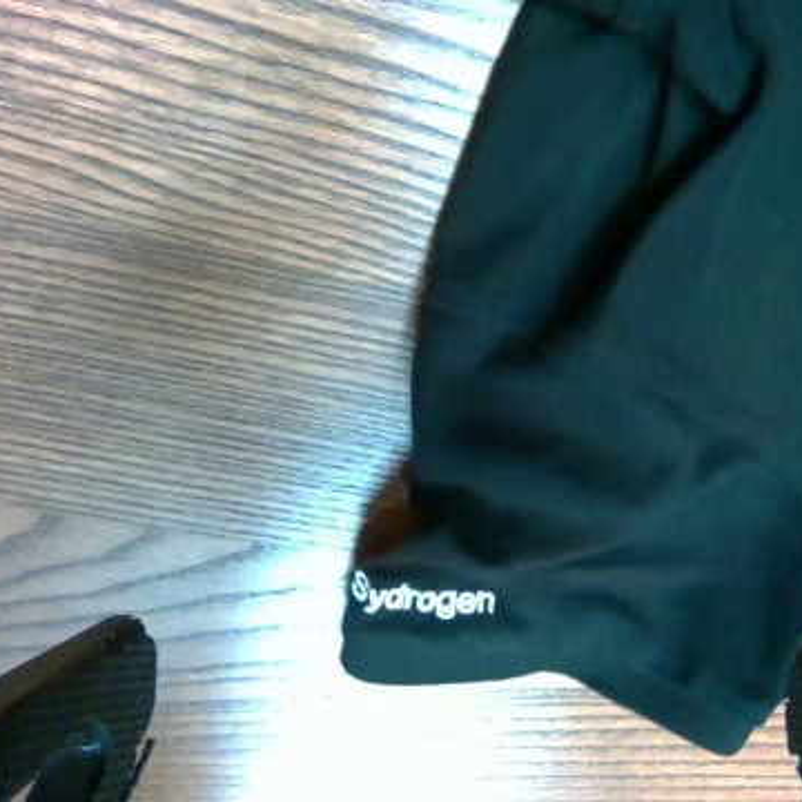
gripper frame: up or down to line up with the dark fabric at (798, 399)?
down
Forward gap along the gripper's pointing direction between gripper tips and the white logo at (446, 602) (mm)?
110 millimeters
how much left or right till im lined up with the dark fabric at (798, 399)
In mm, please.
right by 106 millimeters
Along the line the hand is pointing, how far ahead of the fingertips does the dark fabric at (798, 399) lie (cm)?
14.4 centimeters
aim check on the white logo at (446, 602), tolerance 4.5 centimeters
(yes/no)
no
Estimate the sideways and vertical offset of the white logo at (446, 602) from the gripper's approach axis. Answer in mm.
left by 9 millimeters, then down by 88 millimeters
